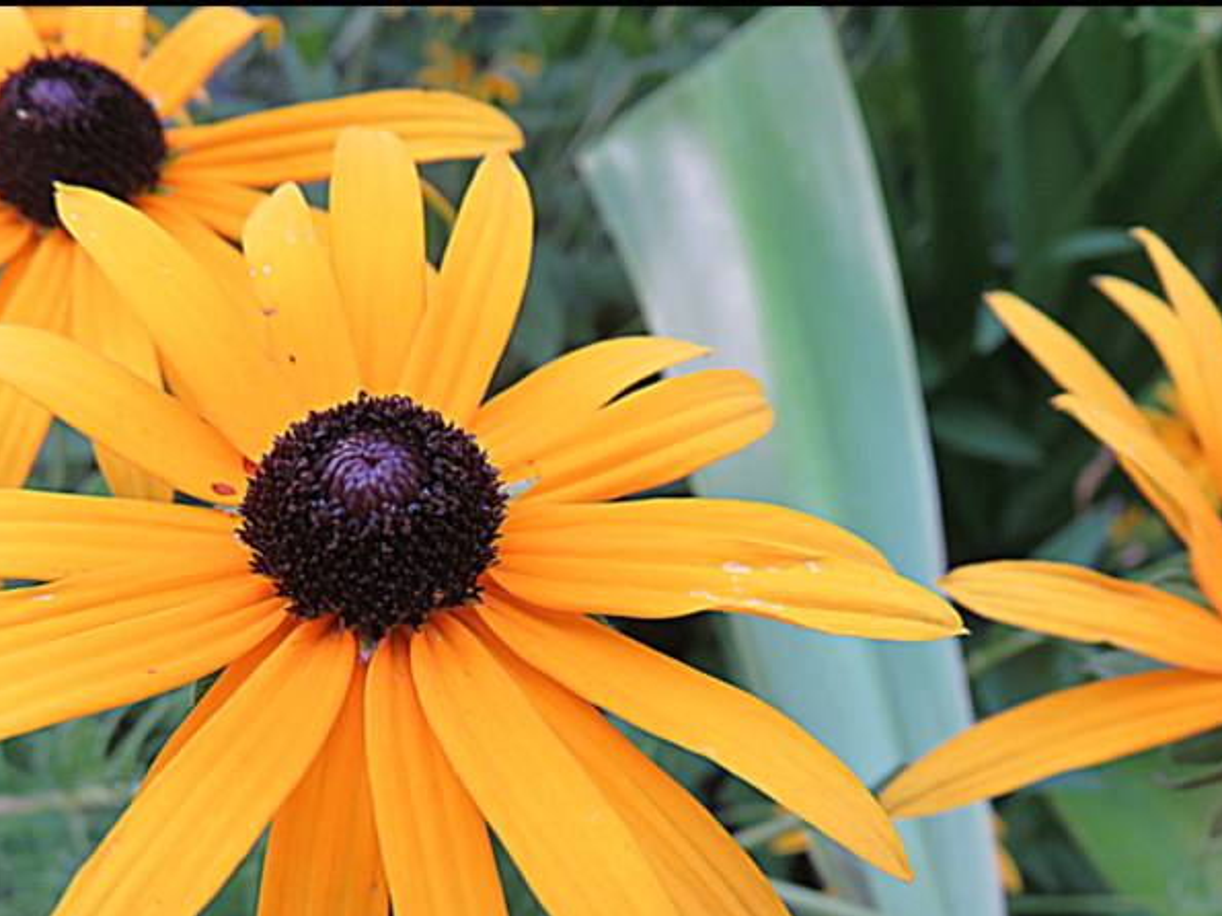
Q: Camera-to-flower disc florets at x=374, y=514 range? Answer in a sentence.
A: Along the camera's viewing axis, the flower disc florets at x=374, y=514 are 13.4 centimeters out.
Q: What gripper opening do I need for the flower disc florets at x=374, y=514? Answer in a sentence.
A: The flower disc florets at x=374, y=514 measure 1.9 centimeters across.
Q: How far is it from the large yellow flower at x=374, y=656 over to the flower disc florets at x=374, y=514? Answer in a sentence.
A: The large yellow flower at x=374, y=656 and the flower disc florets at x=374, y=514 are 1.1 centimeters apart.
